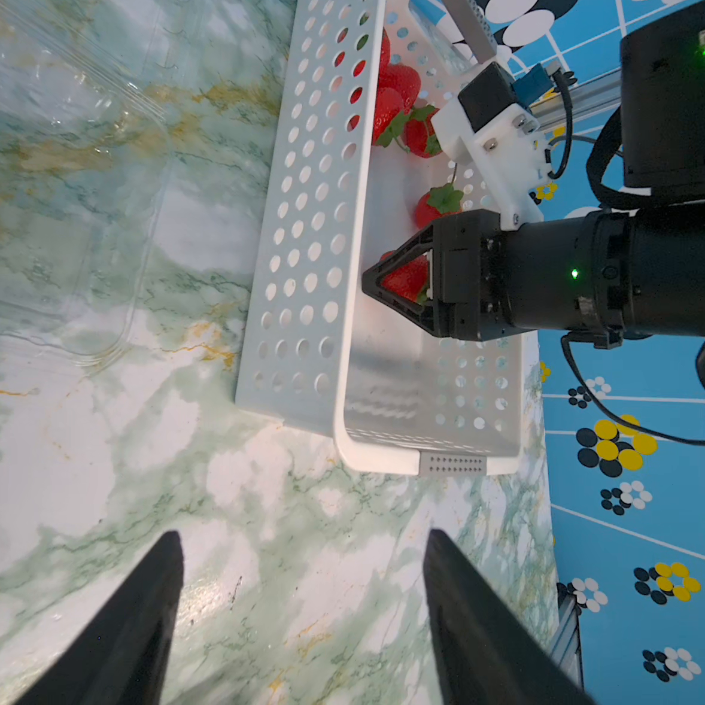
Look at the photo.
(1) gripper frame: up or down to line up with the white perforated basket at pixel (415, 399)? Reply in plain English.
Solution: For pointing at the white perforated basket at pixel (415, 399), the required vertical shift in the gripper's frame is down.
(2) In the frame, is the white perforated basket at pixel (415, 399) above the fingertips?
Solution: Yes.
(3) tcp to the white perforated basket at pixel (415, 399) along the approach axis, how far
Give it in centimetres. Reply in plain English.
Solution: Projected onto the approach axis, the distance from the fingertips to the white perforated basket at pixel (415, 399) comes to 21.9 cm.
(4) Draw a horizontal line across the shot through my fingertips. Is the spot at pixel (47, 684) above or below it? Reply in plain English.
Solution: In the shot, the spot at pixel (47, 684) is below the fingertips.
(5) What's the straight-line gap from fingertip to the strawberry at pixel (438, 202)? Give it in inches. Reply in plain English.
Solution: The straight-line distance between the gripper tips and the strawberry at pixel (438, 202) is 11.9 in.
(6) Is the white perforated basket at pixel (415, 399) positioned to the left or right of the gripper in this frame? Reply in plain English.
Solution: In this image, the white perforated basket at pixel (415, 399) sits on the gripper's right.
